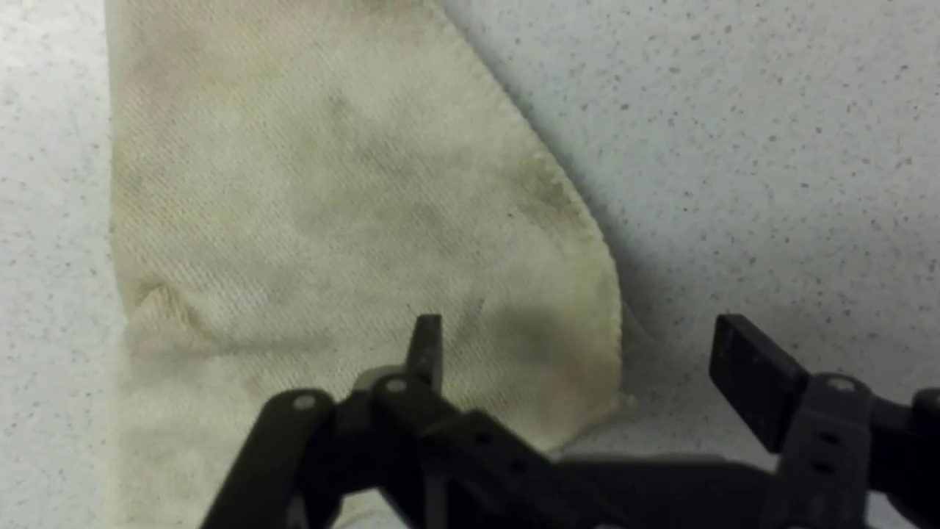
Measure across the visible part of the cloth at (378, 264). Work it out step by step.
Physical span ≈ 18.1 cm
Endpoints: (114, 264), (613, 264)
Apparent span = 613 - 114 = 499 px
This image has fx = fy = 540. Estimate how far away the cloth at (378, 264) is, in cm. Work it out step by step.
Depth = focal length · physical span / apparent span = 540 · 18.1 / 499 = 19.6 cm
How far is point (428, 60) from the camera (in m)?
0.177
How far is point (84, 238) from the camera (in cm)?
19.7
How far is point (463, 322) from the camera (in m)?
0.198
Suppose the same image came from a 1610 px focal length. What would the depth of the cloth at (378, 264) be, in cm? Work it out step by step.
Depth = focal length · physical span / apparent span = 1610 · 18.1 / 499 = 58.4 cm
